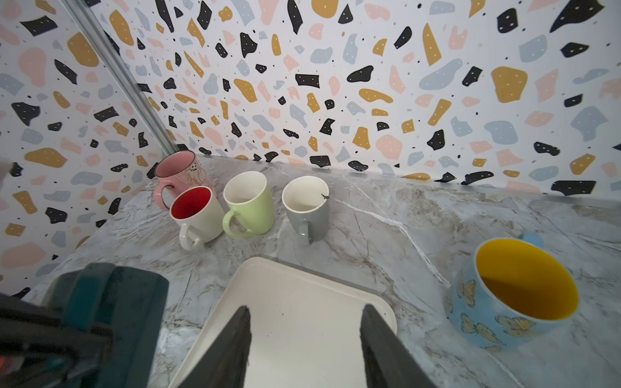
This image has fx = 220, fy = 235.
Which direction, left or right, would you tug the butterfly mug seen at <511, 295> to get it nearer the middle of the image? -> left
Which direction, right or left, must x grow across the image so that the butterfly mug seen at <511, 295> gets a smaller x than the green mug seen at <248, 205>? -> left
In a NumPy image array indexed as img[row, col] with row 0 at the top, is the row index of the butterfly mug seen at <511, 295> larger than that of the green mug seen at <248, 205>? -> yes
